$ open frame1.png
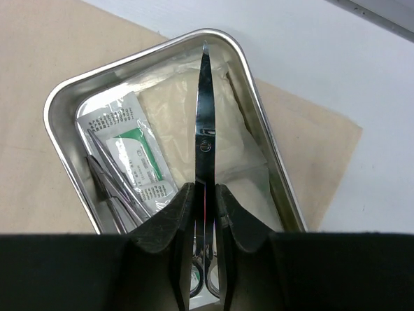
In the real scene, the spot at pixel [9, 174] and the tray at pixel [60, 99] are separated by 9.1 centimetres, point to point.
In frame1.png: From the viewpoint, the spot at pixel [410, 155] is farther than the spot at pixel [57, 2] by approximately 6.8 centimetres.
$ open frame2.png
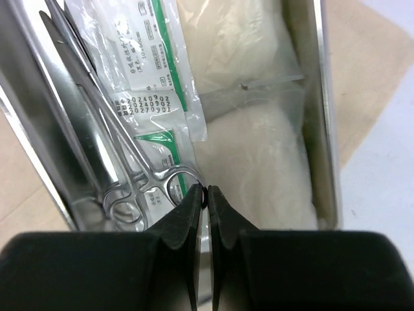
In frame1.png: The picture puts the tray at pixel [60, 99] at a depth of 20.1 centimetres.
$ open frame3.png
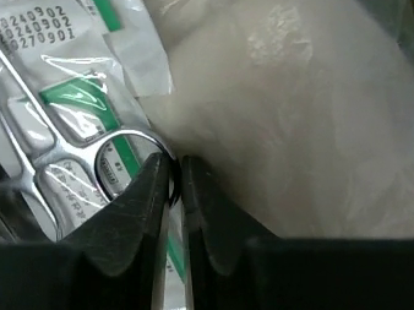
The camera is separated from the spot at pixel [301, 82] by 11.4 centimetres.
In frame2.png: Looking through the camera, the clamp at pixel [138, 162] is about 16.4 centimetres away.
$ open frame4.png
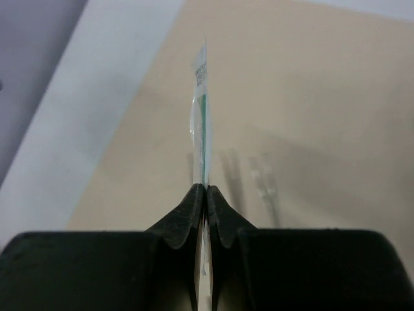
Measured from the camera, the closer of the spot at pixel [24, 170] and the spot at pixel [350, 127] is the spot at pixel [350, 127].
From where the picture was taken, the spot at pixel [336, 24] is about 28.6 centimetres away.
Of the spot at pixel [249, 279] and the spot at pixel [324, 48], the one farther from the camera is the spot at pixel [324, 48].
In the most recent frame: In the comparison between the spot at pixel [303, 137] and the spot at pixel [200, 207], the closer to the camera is the spot at pixel [200, 207].
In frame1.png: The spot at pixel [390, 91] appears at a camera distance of 28.2 centimetres.
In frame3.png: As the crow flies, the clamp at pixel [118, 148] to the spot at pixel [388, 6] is 8.0 centimetres.
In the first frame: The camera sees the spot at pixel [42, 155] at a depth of 23.7 centimetres.
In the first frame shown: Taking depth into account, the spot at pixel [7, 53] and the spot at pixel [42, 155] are 8.9 centimetres apart.
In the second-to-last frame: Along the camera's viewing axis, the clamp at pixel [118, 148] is 13.9 centimetres out.
